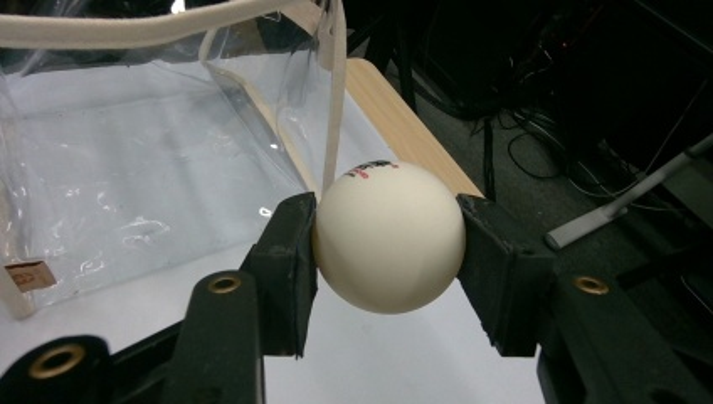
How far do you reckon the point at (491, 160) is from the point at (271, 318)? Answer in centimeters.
153 centimeters
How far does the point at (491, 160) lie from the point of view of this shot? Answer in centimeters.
148 centimeters
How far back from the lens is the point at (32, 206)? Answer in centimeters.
30 centimeters
